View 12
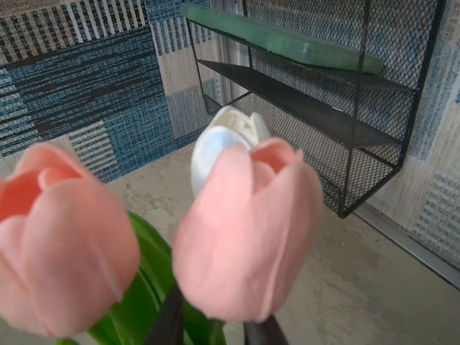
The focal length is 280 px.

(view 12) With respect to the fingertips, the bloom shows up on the left side of the frame.
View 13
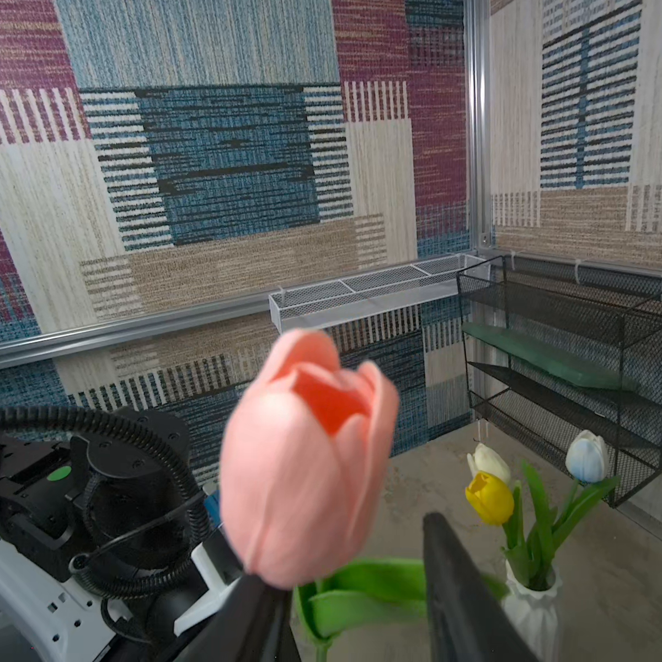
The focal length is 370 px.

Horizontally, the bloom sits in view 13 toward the right.
